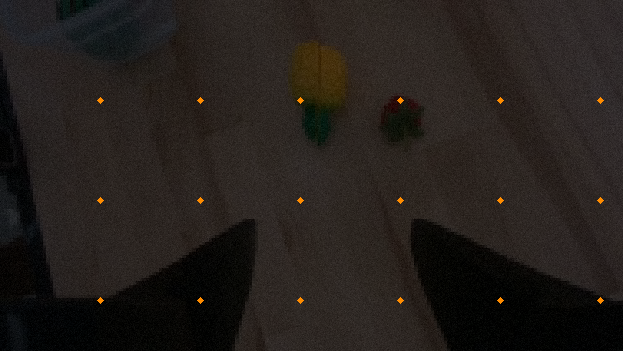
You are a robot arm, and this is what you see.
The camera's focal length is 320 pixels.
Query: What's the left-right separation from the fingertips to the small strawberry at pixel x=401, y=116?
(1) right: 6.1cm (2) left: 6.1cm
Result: (1)
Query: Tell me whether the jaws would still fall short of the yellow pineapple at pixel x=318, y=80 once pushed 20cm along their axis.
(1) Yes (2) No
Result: (2)
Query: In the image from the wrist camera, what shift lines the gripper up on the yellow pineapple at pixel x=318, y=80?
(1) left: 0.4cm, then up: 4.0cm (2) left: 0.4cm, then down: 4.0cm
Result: (1)
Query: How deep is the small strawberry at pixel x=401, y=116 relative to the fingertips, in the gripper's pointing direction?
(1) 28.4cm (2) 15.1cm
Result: (2)
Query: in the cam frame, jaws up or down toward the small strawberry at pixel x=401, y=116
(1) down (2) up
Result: (2)
